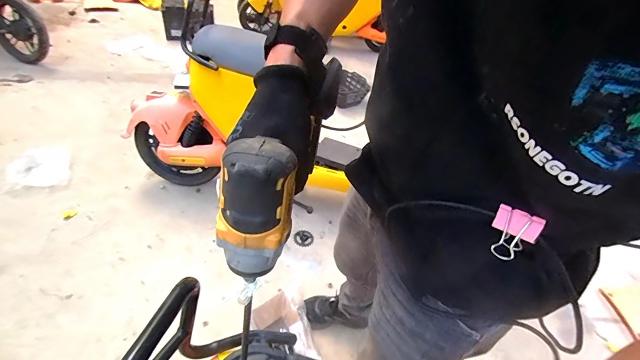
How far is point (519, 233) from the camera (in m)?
0.247
